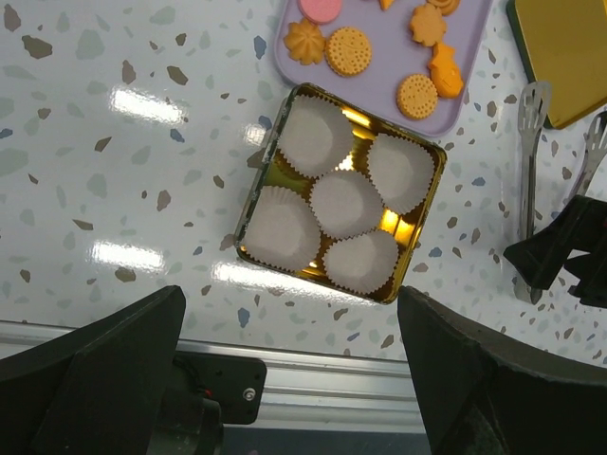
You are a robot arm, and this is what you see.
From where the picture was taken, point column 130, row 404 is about 10.1 centimeters away.
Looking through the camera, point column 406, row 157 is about 39.0 centimeters away.
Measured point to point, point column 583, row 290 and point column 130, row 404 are 40.2 centimeters apart.
